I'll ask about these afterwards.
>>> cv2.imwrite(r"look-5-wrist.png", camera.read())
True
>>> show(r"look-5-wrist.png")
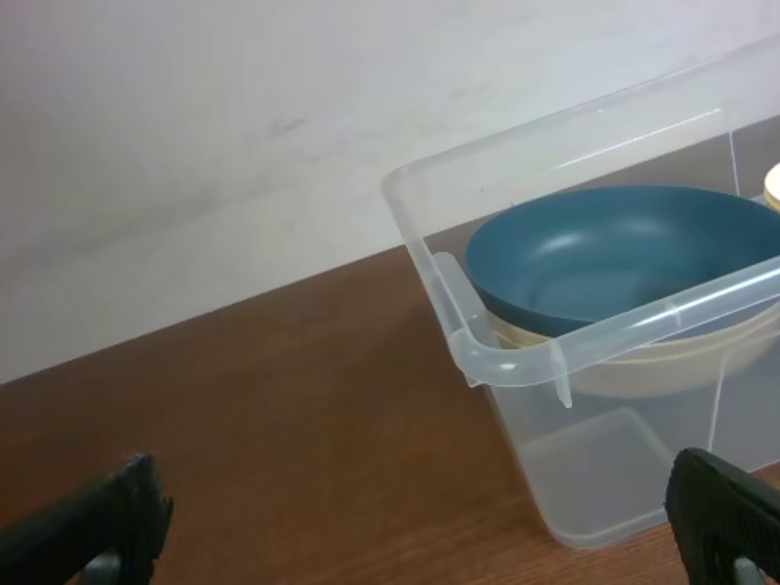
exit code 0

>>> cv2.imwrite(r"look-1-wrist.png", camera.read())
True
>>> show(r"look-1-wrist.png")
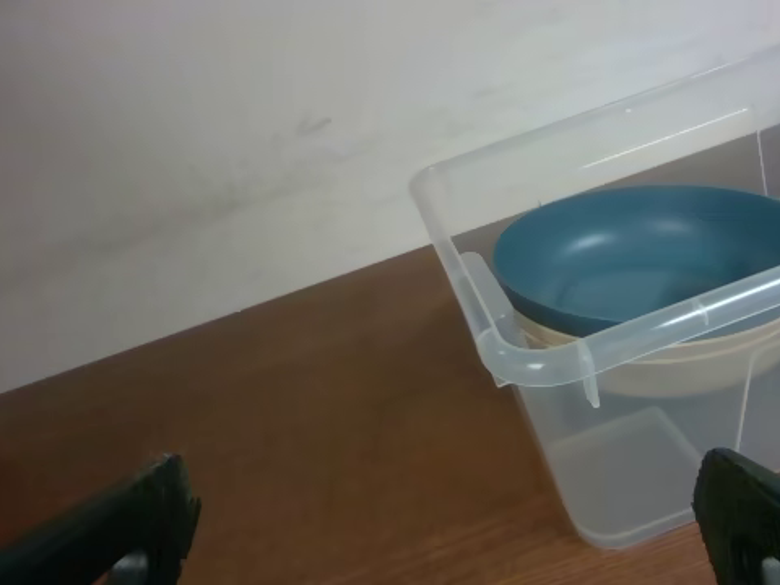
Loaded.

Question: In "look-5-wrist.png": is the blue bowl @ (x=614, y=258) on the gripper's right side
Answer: yes

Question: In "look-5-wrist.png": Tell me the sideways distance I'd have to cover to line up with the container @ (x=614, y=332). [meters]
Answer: right 0.065

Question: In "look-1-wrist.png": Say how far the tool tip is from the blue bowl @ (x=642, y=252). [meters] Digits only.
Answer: 0.357

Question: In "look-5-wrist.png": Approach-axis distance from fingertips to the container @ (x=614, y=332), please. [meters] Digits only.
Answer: 0.082

